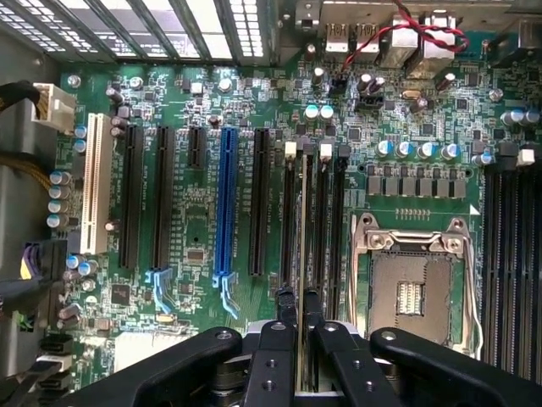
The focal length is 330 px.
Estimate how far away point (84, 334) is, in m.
0.212
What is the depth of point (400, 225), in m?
0.206
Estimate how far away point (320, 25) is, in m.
0.195
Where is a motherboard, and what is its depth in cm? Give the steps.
Location: (246, 182)
Endpoints: (53, 227), (482, 194)
Apparent size = √((482 - 53)² + (227 - 194)²) = 430 px
Actual size ≈ 26.9 cm
Distance = focal length × actual size / apparent size = 330 × 26.9 / 430 = 20.6 cm
